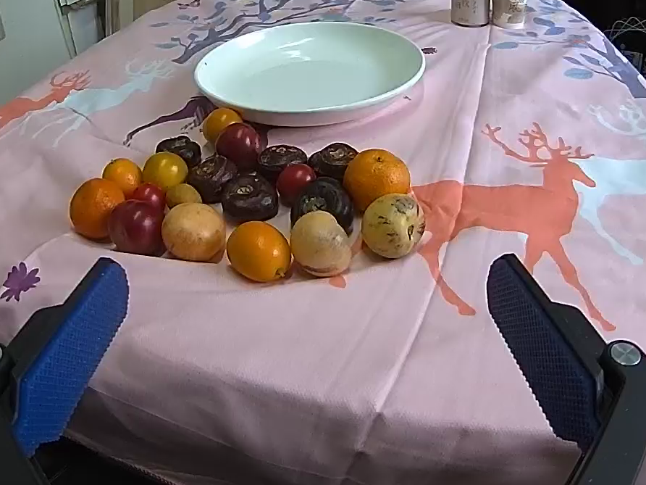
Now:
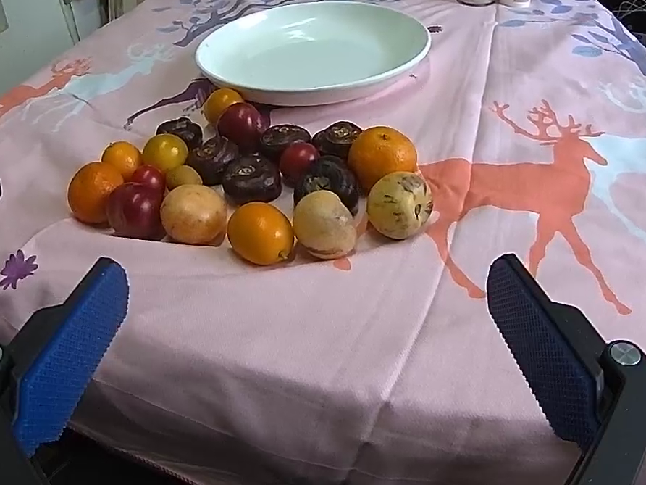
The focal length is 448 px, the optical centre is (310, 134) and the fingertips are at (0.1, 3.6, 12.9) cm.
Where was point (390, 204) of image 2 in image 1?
[384, 225]
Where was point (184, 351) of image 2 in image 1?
[182, 363]
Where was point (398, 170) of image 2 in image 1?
[392, 191]
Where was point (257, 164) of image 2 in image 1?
[255, 183]
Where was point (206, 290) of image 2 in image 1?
[204, 305]
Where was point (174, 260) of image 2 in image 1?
[174, 275]
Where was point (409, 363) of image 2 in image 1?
[401, 377]
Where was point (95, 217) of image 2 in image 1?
[97, 233]
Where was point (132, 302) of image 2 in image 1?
[131, 306]
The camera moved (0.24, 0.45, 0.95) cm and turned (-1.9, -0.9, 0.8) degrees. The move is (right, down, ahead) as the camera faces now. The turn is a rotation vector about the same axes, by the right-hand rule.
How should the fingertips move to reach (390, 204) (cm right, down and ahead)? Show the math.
Match in image 1: (384, 225)
Lens distortion: small
Corrected for the turn = (384, 225) rotated by (1.9, 0.9, -0.8) degrees = (392, 209)
Parallax in y = 209 − 204 = 5 px, too small to triangulate
Depth ≈ 25.1 cm
Right of the camera = (x − centre x) × depth / focal length = (390 − 310) × 25.1 / 448 = 4.5 cm
Down from the camera = (y − centre y) × depth / focal length = (204 − 134) × 25.1 / 448 = 3.9 cm
Offset = (right, down, depth) − fingertips = (4.5, 3.9, 25.1) − (0.1, 3.6, 12.9) = (4.4, 0.3, 12.2) cm
Between the fingers? no
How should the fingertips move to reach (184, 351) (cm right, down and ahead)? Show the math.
Match in image 1: (182, 363)
Lens distortion: too large to triangulate
Depth ≈ 19.2 cm
Right of the camera ≈ -6.1 cm
Down from the camera ≈ 10.5 cm
Offset = (right, down, depth) − fingertips = (-6.1, 10.5, 19.2) − (0.1, 3.6, 12.9) = (-6.2, 6.9, 6.3) cm
Between the fingers? no
